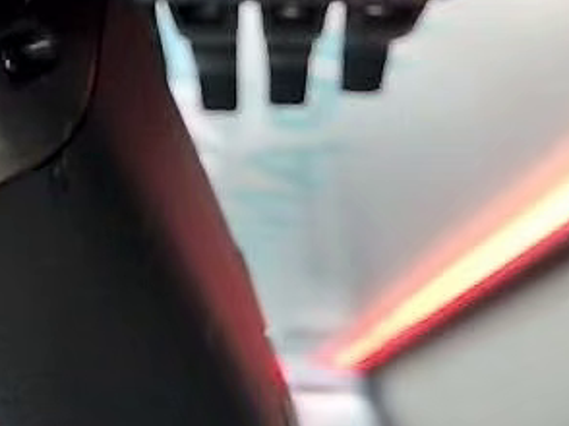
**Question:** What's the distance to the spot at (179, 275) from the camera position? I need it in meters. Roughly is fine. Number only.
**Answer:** 0.06

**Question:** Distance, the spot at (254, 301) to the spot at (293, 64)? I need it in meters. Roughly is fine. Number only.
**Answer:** 0.10

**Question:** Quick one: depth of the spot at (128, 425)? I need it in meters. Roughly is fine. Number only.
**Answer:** 0.07

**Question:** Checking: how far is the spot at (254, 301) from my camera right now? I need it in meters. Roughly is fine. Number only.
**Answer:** 0.08

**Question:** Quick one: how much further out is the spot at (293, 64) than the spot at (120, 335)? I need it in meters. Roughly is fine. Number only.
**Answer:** 0.10

